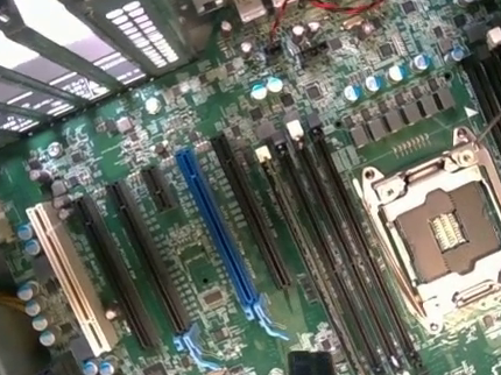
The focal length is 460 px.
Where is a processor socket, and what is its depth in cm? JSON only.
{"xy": [444, 228], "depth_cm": 25.7}
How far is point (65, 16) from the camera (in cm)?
15.0
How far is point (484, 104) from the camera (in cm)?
25.2
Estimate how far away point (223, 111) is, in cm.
25.2
